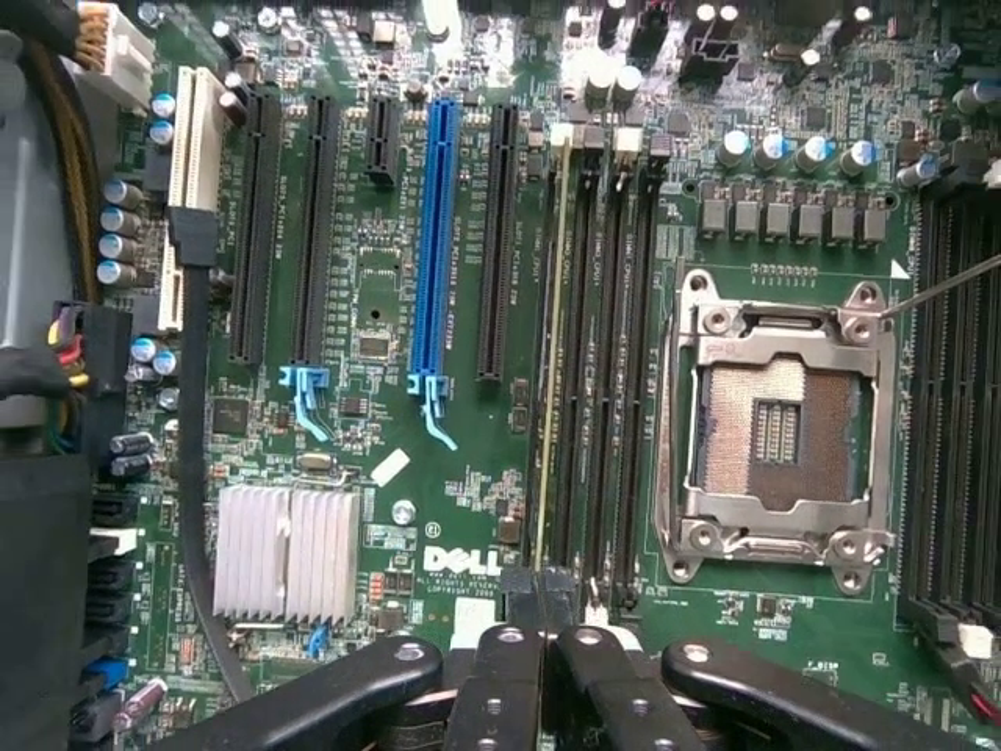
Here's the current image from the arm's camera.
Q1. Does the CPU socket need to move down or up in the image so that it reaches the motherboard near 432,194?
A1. up

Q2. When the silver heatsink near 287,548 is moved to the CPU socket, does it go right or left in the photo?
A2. right

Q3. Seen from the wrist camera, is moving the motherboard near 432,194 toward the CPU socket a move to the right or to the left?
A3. right

